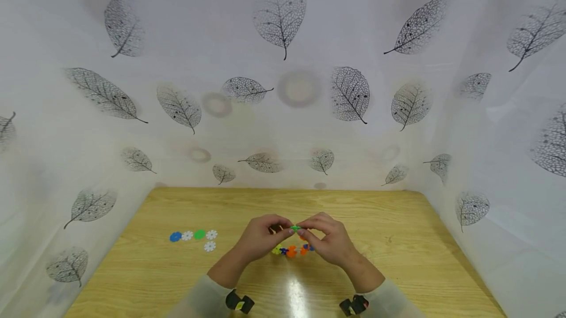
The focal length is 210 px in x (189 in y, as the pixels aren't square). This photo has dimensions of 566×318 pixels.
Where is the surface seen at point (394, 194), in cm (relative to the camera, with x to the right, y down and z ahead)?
(40.0, 14.3, 75.3)

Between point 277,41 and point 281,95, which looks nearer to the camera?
point 277,41

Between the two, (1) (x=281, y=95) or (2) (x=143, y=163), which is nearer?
(1) (x=281, y=95)

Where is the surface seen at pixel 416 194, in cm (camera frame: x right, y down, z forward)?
(48.2, 14.3, 75.8)

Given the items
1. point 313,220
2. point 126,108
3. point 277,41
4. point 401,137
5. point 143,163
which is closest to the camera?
point 277,41

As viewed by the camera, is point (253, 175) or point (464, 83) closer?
point (464, 83)

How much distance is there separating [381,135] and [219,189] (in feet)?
1.875

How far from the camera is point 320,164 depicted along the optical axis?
0.666 meters

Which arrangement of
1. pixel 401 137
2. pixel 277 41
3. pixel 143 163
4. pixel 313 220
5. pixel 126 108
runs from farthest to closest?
1. pixel 143 163
2. pixel 401 137
3. pixel 126 108
4. pixel 313 220
5. pixel 277 41

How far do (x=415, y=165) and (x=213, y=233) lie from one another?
678 mm

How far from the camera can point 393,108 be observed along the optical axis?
0.543m

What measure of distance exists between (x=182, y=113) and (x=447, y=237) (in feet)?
2.806

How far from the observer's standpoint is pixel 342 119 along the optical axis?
0.534m

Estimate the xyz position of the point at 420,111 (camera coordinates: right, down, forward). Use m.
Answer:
(0.347, -0.132, 0.528)

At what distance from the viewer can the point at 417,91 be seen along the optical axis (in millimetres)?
494

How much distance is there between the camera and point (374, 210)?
0.690 metres

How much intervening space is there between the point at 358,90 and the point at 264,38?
0.244 metres

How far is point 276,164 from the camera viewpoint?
2.206 feet

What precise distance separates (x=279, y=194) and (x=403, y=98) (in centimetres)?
49.3

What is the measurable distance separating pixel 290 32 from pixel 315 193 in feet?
1.796

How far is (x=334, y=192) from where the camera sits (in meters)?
0.751

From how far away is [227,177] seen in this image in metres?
0.729

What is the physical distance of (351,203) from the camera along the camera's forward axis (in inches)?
28.09
